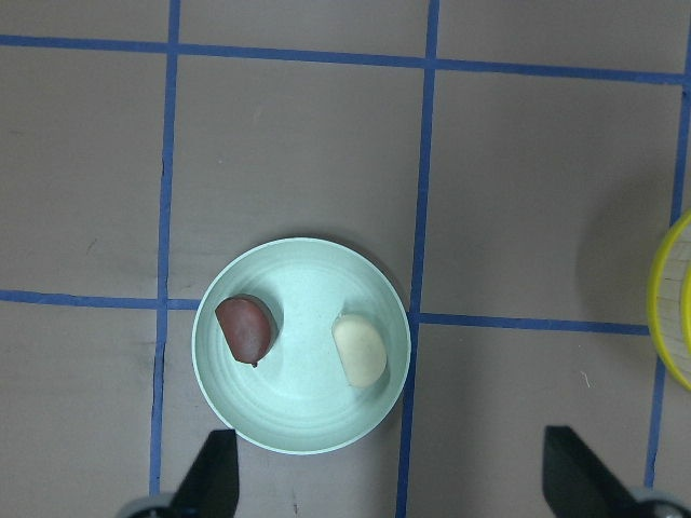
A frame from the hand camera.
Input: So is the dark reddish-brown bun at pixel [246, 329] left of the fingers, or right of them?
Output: left
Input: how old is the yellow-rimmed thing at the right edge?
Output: can't tell from the photo
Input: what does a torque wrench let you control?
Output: how tightly a bolt is turned
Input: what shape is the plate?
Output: the plate is round.
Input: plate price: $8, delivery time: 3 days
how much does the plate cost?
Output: the plate costs $8.
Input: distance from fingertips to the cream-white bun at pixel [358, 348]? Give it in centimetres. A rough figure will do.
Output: 29 centimeters
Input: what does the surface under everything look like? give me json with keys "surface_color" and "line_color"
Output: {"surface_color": "grayish brown", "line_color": "blue"}
